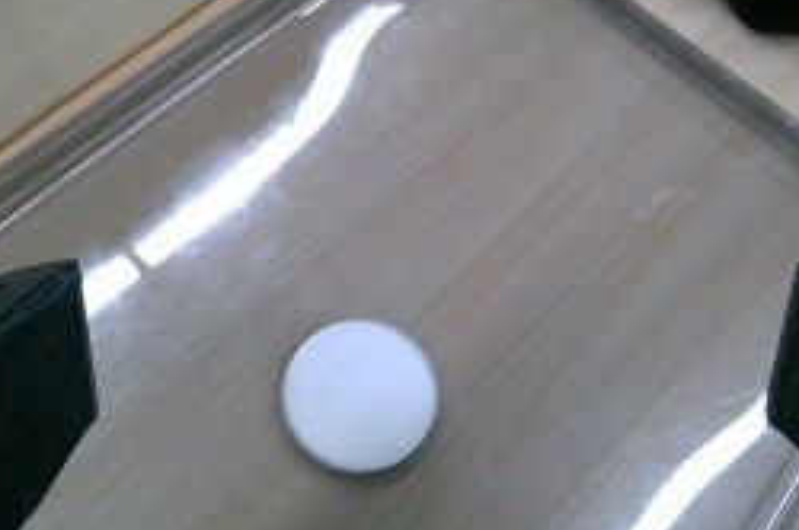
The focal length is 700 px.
Hey, which is nearer the camera, the lid at <436, 151> or the small white disc at <362, 391>?
The small white disc
Before I do anything, I need to know how wide the small white disc at <362, 391> is.
3.5 centimetres
